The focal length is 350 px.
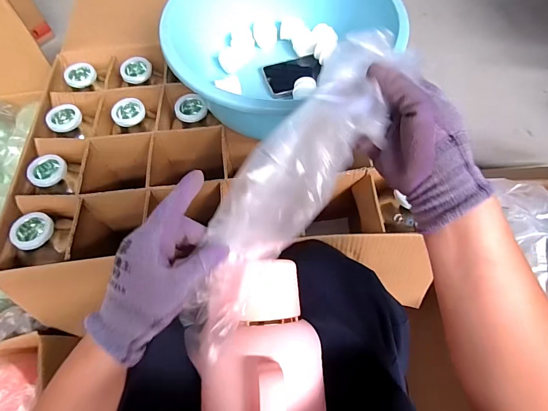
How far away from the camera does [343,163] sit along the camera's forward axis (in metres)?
0.283

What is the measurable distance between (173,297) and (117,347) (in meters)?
0.055

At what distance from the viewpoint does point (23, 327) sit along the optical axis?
1.841 feet

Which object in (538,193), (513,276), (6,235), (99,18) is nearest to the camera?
(513,276)

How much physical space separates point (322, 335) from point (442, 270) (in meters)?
0.155

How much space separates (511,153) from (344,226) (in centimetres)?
78.5

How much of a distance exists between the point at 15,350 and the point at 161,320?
0.414 m

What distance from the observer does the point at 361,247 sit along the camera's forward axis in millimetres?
511

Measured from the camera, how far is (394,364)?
0.475 metres

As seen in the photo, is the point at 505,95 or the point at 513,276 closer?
the point at 513,276

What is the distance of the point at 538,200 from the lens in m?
0.589

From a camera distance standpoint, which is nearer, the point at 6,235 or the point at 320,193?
the point at 320,193

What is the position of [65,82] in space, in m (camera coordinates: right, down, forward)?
(-0.390, -0.230, 0.658)

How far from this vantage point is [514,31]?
1.516m

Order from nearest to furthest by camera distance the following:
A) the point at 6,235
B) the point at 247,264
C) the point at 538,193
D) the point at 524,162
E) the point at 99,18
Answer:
1. the point at 247,264
2. the point at 6,235
3. the point at 538,193
4. the point at 99,18
5. the point at 524,162

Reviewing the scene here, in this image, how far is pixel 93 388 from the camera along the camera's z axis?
280 millimetres

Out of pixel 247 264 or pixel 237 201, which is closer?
pixel 237 201

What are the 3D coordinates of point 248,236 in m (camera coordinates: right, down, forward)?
(-0.024, 0.028, 0.319)

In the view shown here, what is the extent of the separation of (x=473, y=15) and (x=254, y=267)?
1.670 m

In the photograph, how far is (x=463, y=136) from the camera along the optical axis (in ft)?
0.894

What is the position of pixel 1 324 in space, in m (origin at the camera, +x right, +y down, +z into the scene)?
(-0.426, 0.187, 0.550)

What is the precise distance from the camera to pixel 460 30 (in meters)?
1.507

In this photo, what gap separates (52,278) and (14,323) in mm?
89
